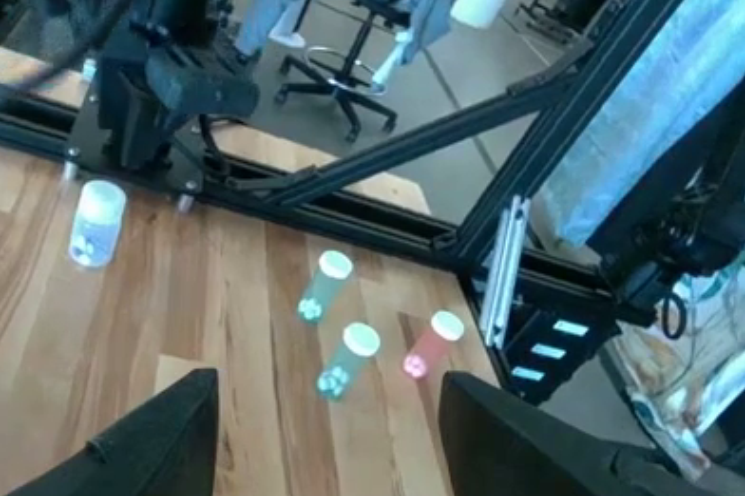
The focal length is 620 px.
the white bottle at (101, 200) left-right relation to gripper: left
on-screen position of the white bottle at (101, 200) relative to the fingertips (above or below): above
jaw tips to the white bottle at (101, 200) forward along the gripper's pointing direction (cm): 35
